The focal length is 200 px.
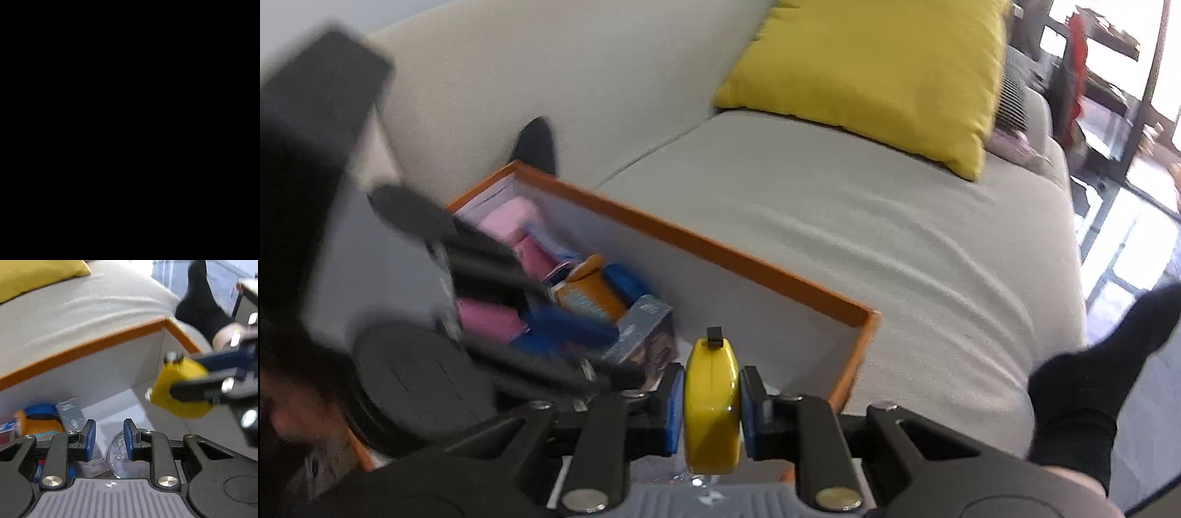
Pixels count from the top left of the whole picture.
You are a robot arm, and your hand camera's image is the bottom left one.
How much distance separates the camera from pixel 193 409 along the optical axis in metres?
0.144

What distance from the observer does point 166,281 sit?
148.9 cm

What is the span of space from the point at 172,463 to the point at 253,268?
239.7 centimetres

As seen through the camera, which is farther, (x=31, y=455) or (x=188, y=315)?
(x=188, y=315)

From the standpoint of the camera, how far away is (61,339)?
0.367 metres

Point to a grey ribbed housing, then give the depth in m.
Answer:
(109, 509), 0.049 m

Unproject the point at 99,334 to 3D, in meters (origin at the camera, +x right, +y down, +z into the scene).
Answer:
(-0.056, -0.106, 0.373)

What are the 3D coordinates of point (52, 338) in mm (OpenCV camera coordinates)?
(-152, -102, 370)

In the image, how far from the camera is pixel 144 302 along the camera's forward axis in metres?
0.443

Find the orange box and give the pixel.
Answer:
(46, 361)

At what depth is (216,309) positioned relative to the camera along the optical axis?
376mm

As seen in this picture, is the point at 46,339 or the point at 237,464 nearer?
the point at 237,464

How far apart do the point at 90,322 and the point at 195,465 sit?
0.376 metres

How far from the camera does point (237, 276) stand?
1.626 metres

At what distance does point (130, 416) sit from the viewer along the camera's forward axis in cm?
26.8

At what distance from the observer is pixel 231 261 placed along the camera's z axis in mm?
1751

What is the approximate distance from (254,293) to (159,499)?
79.2 cm

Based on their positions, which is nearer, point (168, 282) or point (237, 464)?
point (237, 464)
